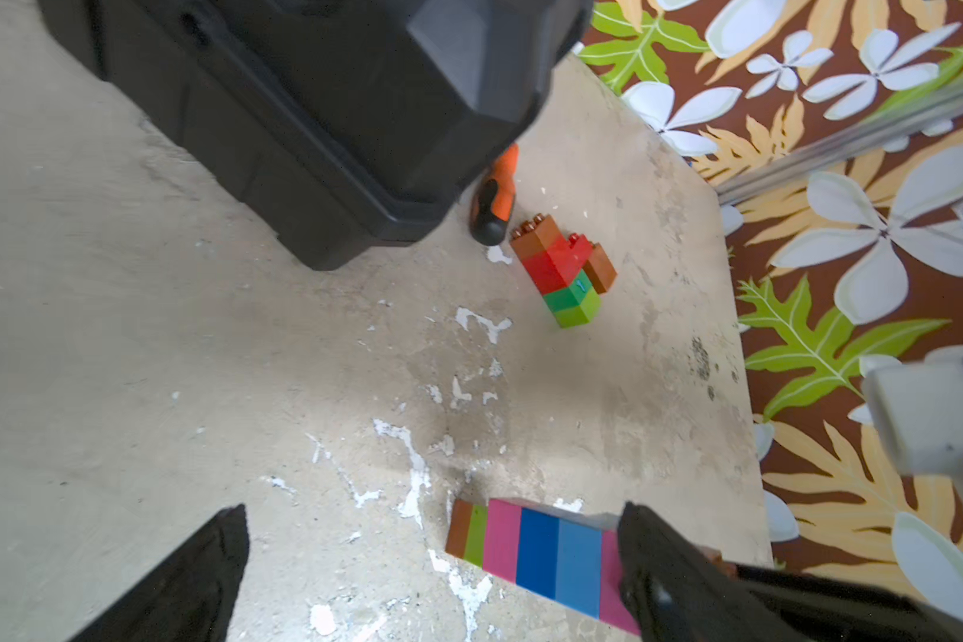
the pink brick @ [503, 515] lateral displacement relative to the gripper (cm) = 3.4 to the right
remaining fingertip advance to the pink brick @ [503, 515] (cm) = 7.5
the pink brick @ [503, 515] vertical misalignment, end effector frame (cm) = 9.5 down
